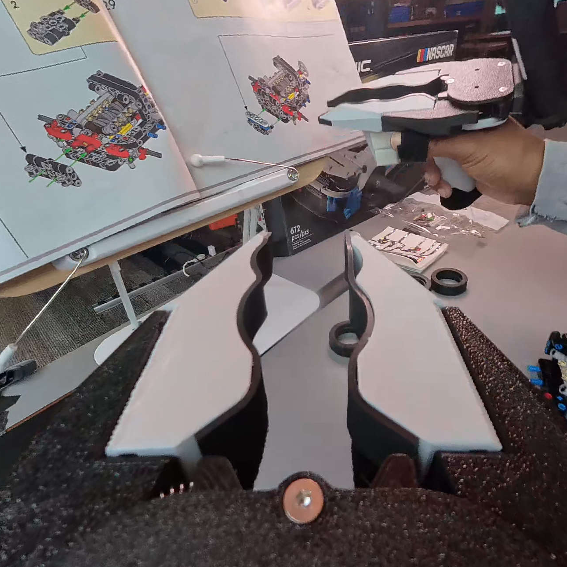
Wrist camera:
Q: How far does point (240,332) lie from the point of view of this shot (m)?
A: Point (240,332) sits about 0.089 m away.
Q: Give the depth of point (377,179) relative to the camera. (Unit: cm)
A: Roughly 57.2 cm.
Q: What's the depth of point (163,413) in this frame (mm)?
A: Around 72 mm.
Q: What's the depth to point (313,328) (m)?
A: 0.400 m.
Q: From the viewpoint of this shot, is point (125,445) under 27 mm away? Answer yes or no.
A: no
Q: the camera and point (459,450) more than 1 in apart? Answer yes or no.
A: yes
